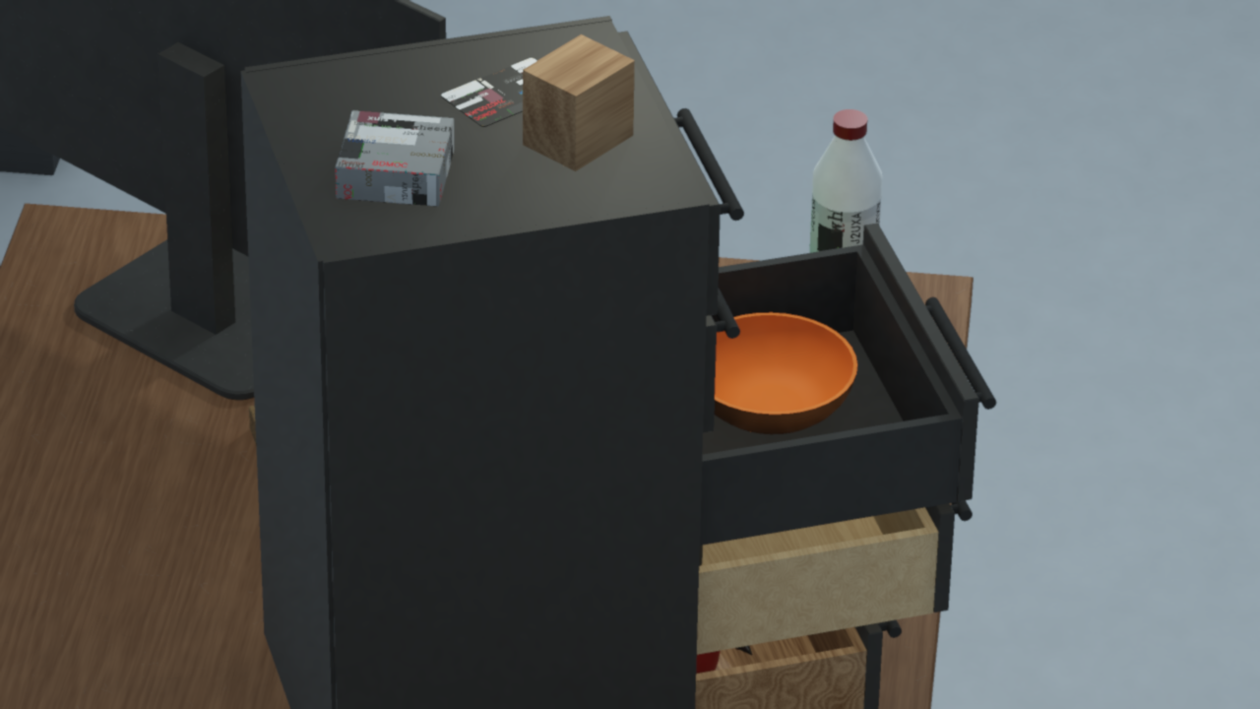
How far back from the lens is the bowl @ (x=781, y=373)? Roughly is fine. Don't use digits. Three hundred seventy-nine centimetres
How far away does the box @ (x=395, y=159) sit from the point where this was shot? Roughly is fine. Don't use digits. Three hundred forty-two centimetres
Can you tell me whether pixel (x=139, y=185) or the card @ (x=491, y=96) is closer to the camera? The card @ (x=491, y=96)
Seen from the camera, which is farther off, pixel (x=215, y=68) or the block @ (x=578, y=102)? Pixel (x=215, y=68)
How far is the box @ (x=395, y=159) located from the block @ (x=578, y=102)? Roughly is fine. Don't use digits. Fourteen centimetres
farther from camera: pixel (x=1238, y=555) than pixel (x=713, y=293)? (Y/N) Y
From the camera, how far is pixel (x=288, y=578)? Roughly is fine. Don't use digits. Three hundred seventy-one centimetres
